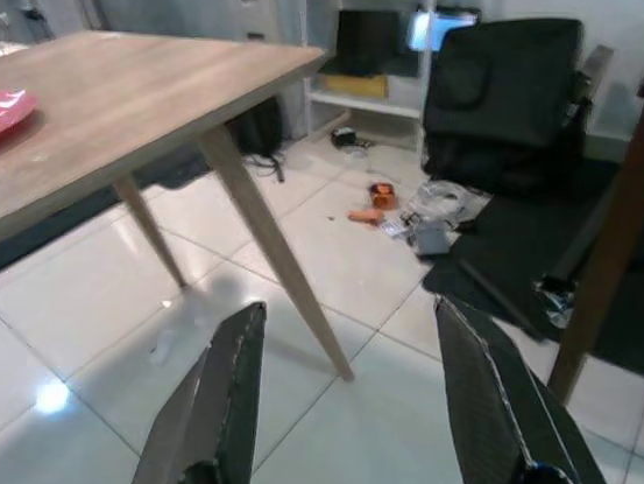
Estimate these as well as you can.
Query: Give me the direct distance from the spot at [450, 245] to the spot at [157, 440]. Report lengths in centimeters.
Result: 126.1 centimeters
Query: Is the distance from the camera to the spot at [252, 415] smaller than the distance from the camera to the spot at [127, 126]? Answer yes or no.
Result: Yes
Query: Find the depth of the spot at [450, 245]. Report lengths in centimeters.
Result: 127.8 centimeters
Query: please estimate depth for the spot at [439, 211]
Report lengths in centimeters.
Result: 137.1 centimeters
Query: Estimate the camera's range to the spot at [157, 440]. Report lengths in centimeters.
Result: 7.2 centimeters
